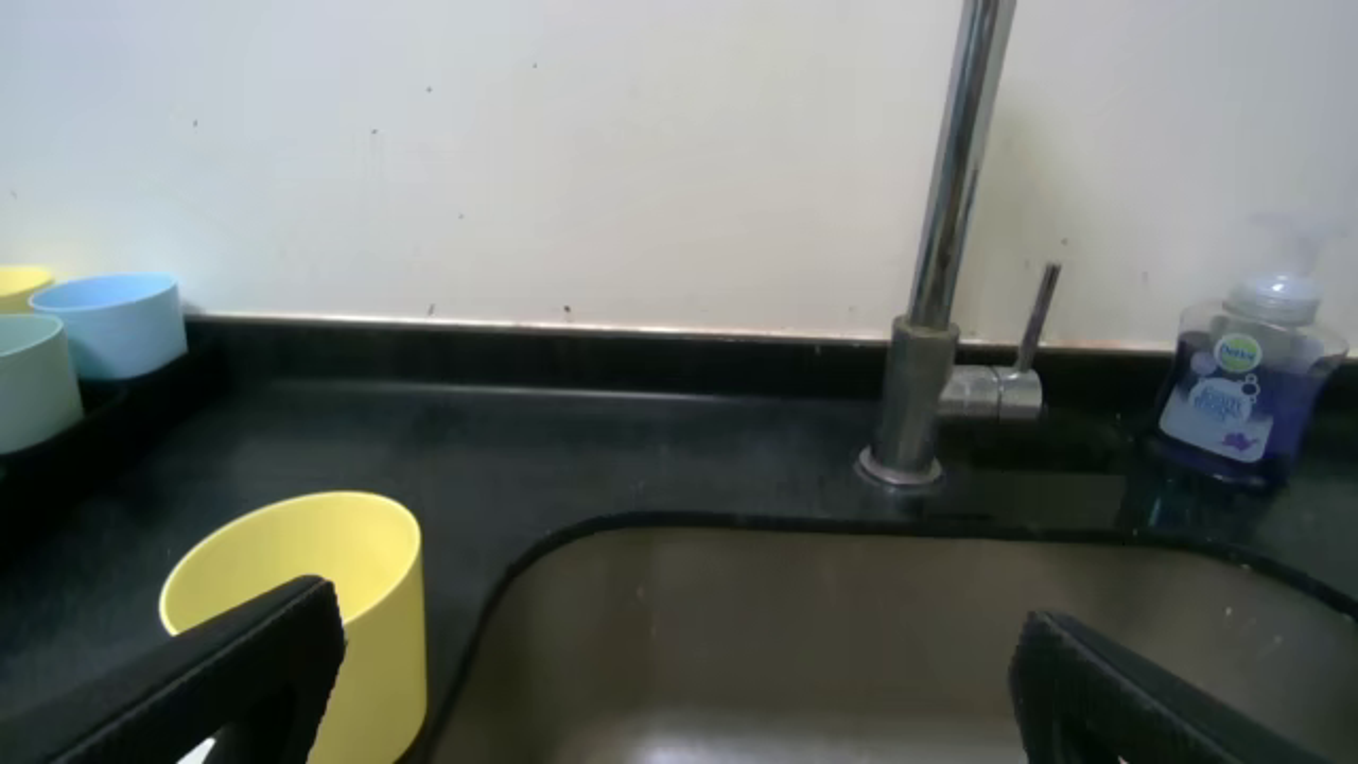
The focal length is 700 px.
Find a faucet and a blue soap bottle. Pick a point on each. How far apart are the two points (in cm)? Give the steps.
Faucet: pixel (930, 389), depth: about 39.5 cm
Blue soap bottle: pixel (1257, 357), depth: about 41.5 cm
Offset in the image plane: about 20.6 cm
Depth offset = 41.5 - 39.5 = 2.0 cm
Total distance = sqrt(offset in the image plane^2 + depth offset^2) = sqrt(20.6^2 + 2.0^2) = 20.7 cm
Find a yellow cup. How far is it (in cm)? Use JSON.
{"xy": [342, 537], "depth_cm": 26.8}
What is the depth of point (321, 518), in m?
0.27
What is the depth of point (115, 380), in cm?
43.5
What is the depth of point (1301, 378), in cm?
41.3
